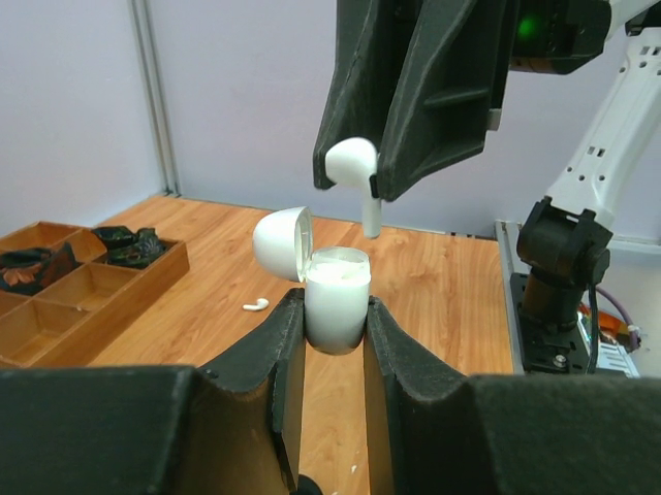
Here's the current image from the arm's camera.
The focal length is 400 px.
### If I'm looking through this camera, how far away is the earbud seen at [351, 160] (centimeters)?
12.0 cm.

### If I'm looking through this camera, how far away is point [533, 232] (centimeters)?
44.6 cm.

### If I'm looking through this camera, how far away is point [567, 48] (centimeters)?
24.8 cm.

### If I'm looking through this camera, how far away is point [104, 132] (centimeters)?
75.6 cm.

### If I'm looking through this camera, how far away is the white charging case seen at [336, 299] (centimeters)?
11.7 cm.

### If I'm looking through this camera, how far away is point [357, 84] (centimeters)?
13.6 cm.

